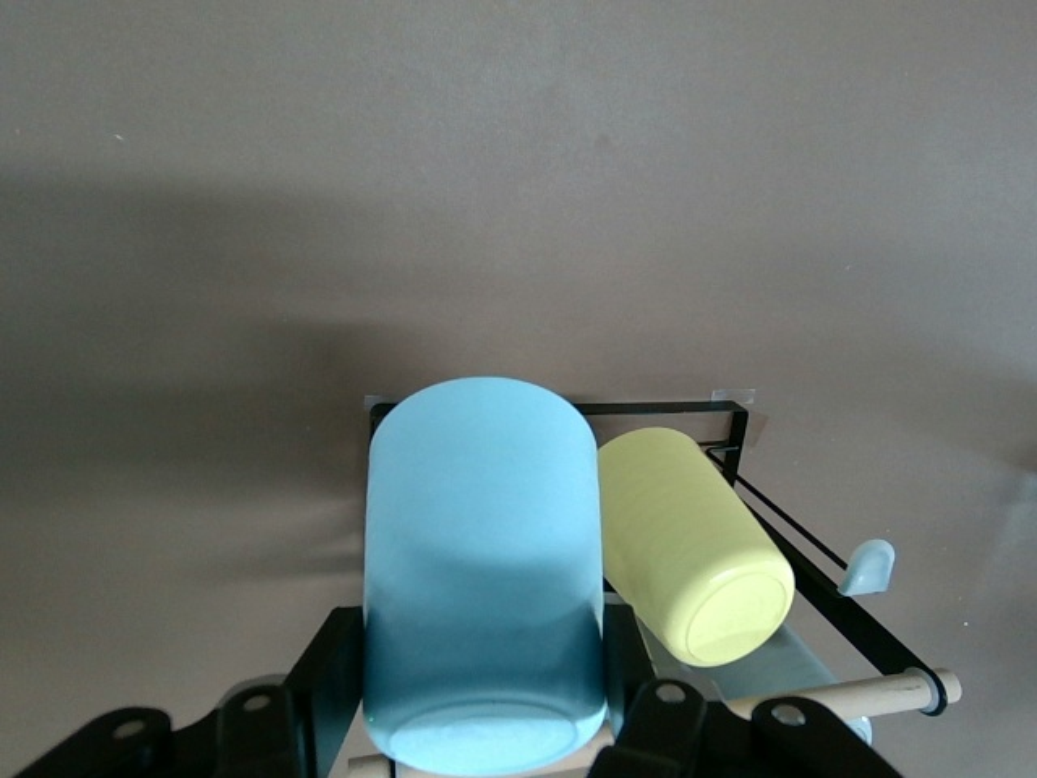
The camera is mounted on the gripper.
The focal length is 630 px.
Do you know how wide the yellow cup at 700,571 is? about 2.3 in
Determine whether the yellow cup at 700,571 or the light blue cup at 483,684 is closer to the camera. the light blue cup
Can u tell how long the yellow cup at 700,571 is about 4.0 in
need distance the light blue cup at 483,684 to the yellow cup at 700,571 about 4.7 in
